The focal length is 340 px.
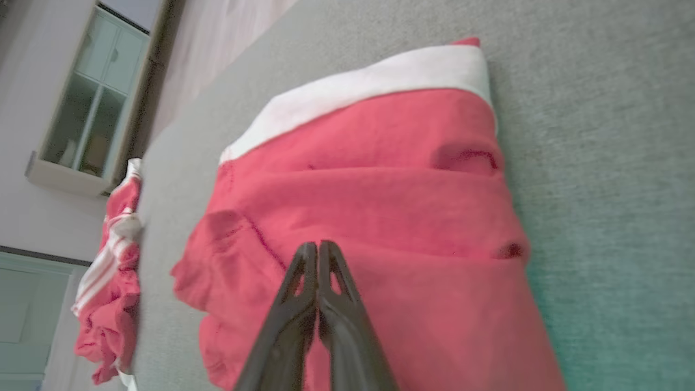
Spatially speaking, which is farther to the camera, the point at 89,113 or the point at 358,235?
the point at 89,113

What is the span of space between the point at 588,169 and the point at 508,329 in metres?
0.067

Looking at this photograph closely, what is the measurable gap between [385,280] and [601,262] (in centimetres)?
6.9

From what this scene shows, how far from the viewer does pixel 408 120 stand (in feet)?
0.386

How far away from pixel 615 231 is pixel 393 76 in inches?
3.49

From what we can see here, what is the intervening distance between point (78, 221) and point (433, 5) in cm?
243.2

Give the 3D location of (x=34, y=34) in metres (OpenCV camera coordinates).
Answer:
(-1.905, -0.996, 1.897)

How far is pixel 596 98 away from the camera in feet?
0.413

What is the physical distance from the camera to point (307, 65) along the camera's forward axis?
0.852 ft

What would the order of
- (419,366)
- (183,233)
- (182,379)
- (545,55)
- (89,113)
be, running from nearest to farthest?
(419,366) < (545,55) < (182,379) < (183,233) < (89,113)

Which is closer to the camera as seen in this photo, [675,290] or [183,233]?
[675,290]

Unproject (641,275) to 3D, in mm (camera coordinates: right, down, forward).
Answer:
(87, 24, 103)

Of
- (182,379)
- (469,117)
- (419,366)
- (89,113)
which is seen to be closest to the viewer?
(419,366)

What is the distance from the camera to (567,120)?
0.129m

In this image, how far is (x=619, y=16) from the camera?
0.130m

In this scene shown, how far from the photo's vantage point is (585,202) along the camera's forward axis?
11.8cm

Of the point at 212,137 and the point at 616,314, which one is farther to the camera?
the point at 212,137

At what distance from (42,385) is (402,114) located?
3671 millimetres

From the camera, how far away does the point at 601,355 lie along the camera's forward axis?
0.103m

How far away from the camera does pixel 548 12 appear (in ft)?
0.485

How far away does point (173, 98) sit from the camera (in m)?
1.920

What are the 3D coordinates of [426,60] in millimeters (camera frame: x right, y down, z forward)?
(28, -48, 129)

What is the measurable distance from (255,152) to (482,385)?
0.454 feet
